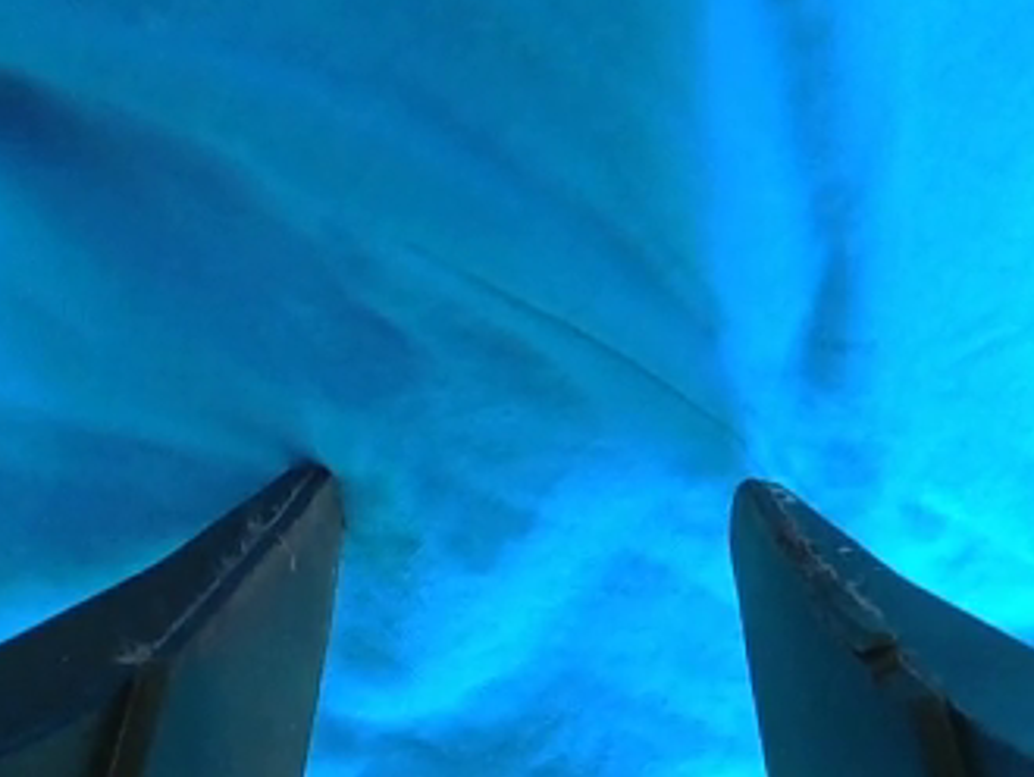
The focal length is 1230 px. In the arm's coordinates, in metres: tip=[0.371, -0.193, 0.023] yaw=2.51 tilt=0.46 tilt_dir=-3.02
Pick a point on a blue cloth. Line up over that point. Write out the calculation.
Blue cloth: pixel (477, 54)
Going straight down, the gripper lands at: (520, 482)
Gap right in the picture ~ -0.003 m
Gap up in the picture ~ 0.053 m
Picture right, in the arm's axes = (cos(yaw), sin(yaw)) = (cos(2.51), sin(2.51)) = (-0.807, 0.590)
Picture up, in the arm's axes = (-sin(yaw), cos(yaw)) = (-0.590, -0.807)
Move = gap right * picture right + gap up * picture up = -0.003 * (-0.807, 0.590) + 0.053 * (-0.590, -0.807) = (-0.029, -0.045) m
Target = tip + move = (0.371, -0.193) + (-0.029, -0.045) = (0.342, -0.238) m
Distance to move = sqrt((-0.029)**2 + (-0.045)**2) = 0.054 m
Lined up already (within 0.02 m)? 0.054 >= 0.02, so no
